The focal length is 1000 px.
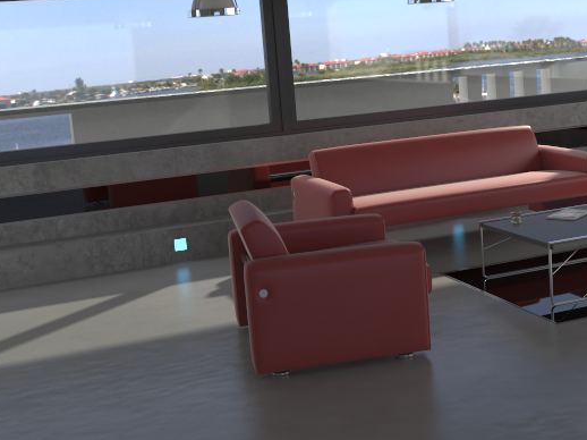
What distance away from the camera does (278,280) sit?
18.4 ft

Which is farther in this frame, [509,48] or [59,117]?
[509,48]

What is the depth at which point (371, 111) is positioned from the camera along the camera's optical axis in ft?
32.2

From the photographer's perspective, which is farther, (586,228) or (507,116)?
(507,116)

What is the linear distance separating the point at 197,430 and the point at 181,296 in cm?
270

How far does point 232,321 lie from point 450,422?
2397 millimetres

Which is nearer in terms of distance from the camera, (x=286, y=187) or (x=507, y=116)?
(x=286, y=187)

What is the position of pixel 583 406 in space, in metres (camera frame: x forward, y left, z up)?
(4.91, -1.43, -0.92)

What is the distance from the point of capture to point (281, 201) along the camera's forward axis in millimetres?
9506

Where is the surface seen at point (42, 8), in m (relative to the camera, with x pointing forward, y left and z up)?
(8.71, 2.14, 1.81)

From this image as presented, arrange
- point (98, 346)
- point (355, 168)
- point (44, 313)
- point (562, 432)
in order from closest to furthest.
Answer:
point (562, 432) → point (98, 346) → point (44, 313) → point (355, 168)

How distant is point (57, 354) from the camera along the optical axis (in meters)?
6.59

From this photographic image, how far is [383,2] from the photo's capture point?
9701 mm

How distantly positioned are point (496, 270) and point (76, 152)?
3.80 m

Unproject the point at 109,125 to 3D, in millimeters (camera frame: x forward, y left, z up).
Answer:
(9043, 1627, 844)

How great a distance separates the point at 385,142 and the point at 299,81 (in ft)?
3.74

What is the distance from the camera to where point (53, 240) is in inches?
346

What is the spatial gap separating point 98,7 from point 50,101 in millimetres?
917

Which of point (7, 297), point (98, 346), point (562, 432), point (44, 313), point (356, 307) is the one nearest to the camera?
point (562, 432)

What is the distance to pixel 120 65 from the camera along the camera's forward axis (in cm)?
900

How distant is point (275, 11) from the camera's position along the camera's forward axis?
366 inches

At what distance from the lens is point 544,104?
1037 centimetres

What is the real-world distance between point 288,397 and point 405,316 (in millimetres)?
840
